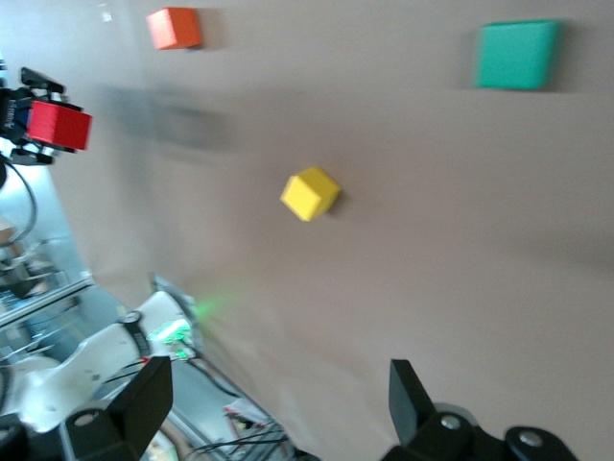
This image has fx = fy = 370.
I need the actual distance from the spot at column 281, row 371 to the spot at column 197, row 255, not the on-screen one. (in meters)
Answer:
About 0.320 m apart.
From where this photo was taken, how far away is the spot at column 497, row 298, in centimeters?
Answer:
Around 43.6 cm.
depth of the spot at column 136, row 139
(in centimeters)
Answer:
Approximately 82.2 cm.
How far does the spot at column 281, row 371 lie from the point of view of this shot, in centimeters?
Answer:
Estimated at 81.3 cm.
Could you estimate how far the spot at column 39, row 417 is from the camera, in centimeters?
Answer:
73.9 cm.
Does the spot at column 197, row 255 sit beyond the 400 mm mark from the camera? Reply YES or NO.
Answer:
YES.
